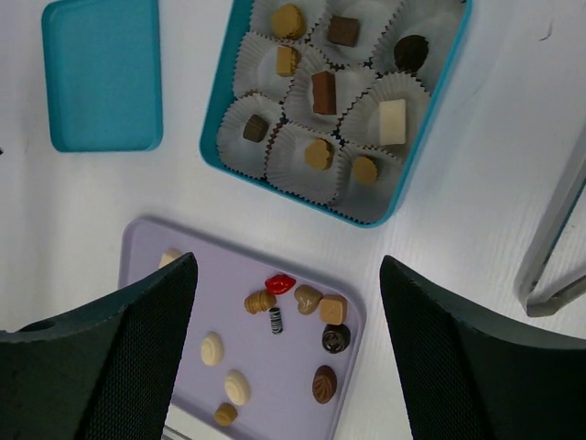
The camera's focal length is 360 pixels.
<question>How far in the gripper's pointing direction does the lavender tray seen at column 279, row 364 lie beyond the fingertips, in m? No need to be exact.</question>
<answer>0.05 m</answer>
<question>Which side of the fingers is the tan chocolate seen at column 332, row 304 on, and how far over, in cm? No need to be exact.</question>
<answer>Right: 4 cm</answer>
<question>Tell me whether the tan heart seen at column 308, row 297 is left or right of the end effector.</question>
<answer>Right</answer>
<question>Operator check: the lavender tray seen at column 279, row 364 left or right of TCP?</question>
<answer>Left</answer>
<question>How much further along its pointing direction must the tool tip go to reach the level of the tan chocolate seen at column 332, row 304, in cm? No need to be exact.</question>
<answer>8 cm</answer>
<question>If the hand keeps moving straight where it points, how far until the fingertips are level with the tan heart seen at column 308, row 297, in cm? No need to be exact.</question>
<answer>9 cm</answer>
